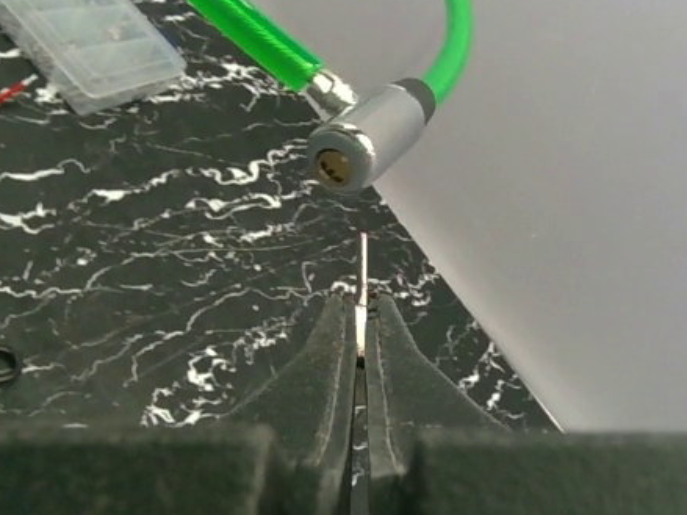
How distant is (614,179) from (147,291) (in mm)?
498

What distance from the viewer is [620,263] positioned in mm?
750

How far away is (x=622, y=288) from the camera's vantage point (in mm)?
756

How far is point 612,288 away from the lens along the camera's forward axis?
76.2 cm

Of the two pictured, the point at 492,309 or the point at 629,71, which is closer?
the point at 629,71

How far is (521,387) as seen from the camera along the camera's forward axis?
827 mm

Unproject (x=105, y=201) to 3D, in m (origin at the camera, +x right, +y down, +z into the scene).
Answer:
(-0.216, -0.052, 0.625)

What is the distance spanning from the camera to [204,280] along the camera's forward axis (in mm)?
636

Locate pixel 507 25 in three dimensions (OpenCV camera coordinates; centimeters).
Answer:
(18.7, -26.3, 75.2)

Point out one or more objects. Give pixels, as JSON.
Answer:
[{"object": "key", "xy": [360, 265]}, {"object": "clear plastic box", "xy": [69, 27]}]

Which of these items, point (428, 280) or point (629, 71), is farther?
point (428, 280)

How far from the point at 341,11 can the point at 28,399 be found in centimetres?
61.7

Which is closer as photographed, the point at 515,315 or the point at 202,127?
the point at 202,127

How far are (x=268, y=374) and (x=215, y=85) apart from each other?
15.02 inches

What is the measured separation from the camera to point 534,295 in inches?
32.39

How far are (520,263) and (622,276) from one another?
121mm

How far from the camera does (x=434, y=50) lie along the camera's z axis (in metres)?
0.815

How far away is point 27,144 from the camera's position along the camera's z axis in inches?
23.97
